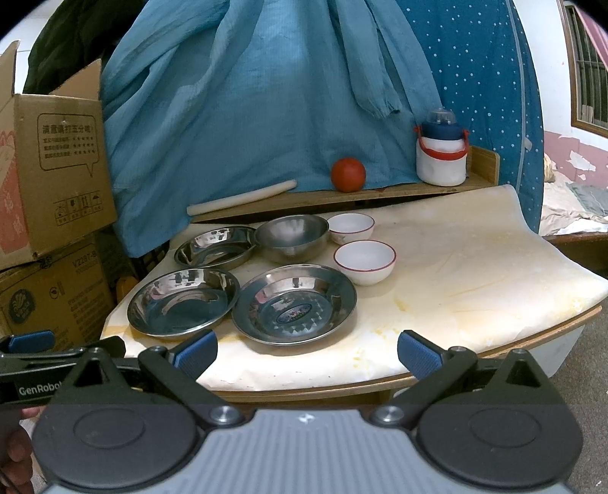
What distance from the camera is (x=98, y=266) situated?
0.348 meters

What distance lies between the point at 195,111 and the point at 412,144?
447 millimetres

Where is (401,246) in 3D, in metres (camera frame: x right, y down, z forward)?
(0.155, -0.035, 0.463)

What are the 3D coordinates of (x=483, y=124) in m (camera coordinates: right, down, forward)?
(0.419, -0.342, 0.520)

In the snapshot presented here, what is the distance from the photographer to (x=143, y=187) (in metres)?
0.379

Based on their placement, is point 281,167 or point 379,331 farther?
point 281,167

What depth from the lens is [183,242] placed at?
547 millimetres

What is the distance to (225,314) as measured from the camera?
0.328 m

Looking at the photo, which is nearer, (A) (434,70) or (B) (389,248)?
(B) (389,248)

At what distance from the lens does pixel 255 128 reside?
0.521 metres

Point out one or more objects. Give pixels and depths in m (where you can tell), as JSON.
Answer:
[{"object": "paper-covered desk", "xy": [474, 273], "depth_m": 0.367}, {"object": "barred window", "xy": [586, 76]}]

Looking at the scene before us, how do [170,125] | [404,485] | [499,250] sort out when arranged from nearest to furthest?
[404,485]
[170,125]
[499,250]

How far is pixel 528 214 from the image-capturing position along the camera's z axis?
0.581 m

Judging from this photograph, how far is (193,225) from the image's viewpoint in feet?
1.817

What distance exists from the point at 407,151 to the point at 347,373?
0.504 m

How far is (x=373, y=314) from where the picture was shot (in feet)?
1.086

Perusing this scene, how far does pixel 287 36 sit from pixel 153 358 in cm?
61.0

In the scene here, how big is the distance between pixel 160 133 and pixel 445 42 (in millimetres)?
601
